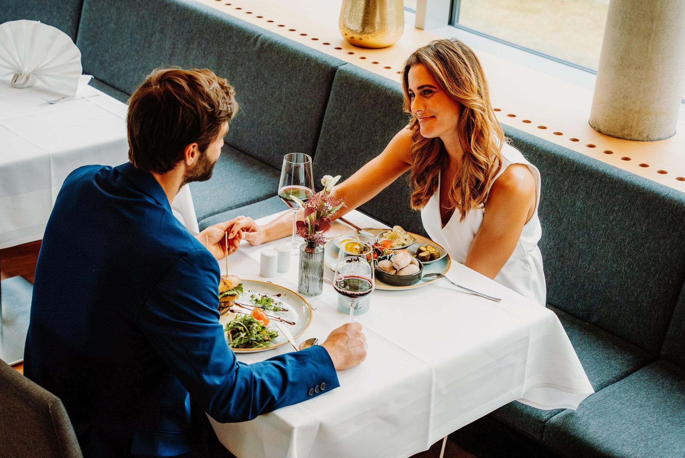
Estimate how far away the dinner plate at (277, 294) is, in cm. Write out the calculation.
Edge pixels: (219, 318), (312, 318)
Actual span ≈ 21.6 cm
Span in pixels = 312 − 219 = 93 px
Focal length ≈ 1370 px
Depth = focal length × actual span ÷ span in pixels = 1370 × 21.6 ÷ 93 = 318.2 cm
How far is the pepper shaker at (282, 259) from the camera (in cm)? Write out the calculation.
Edge pixels: (281, 243), (285, 272)
Actual span ≈ 7.0 cm
Span in pixels = √((285 − 281)² + (272 − 243)²) = 29 px
Depth = focal length × actual span ÷ span in pixels = 1370 × 7.0 ÷ 29 = 330.7 cm
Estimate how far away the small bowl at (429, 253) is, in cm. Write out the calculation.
Edge pixels: (409, 253), (447, 252)
Actual span ≈ 9.4 cm
Span in pixels = √((447 − 409)² + (253 − 252)²) = 38 px
Depth = focal length × actual span ÷ span in pixels = 1370 × 9.4 ÷ 38 = 338.9 cm
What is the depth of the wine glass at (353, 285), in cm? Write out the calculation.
Edge pixels: (366, 243), (351, 322)
Actual span ≈ 18.3 cm
Span in pixels = √((366 − 351)² + (322 − 243)²) = 80 px
Depth = focal length × actual span ÷ span in pixels = 1370 × 18.3 ÷ 80 = 313.4 cm
